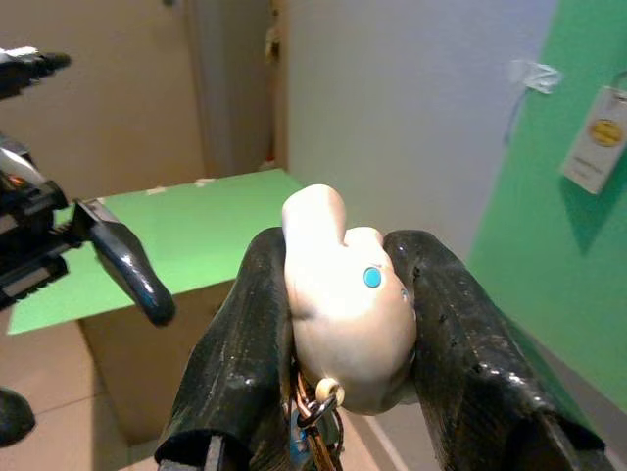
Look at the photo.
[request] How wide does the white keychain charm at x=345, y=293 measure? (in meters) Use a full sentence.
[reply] The white keychain charm at x=345, y=293 is approximately 0.024 m in width.
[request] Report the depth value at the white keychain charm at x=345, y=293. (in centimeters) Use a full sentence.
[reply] The estimated depth of the white keychain charm at x=345, y=293 from the camera is 7.0 cm.
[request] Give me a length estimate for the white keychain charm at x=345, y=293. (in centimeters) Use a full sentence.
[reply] Measured along its longest side, the white keychain charm at x=345, y=293 is about 5.0 cm.
